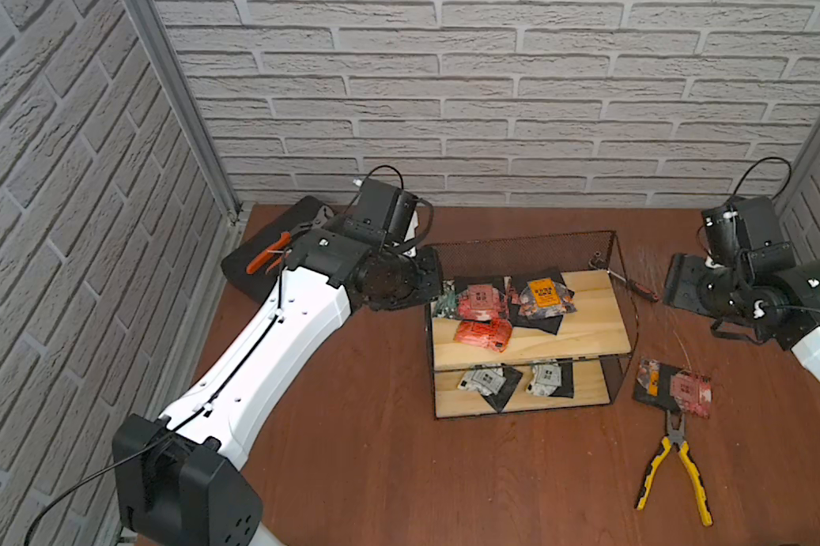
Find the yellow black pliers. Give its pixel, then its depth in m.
(674, 420), 0.923 m
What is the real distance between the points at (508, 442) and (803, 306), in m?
0.539
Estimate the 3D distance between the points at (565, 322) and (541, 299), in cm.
5.1
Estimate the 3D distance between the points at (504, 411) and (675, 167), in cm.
63.1
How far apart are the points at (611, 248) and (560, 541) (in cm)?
43.5
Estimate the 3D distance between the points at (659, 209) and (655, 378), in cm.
41.6
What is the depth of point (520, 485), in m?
0.869
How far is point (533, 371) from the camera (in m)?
0.952
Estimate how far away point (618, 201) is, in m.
1.261
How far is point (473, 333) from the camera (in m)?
0.830
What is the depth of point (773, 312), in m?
0.504
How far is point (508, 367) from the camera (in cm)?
96.0
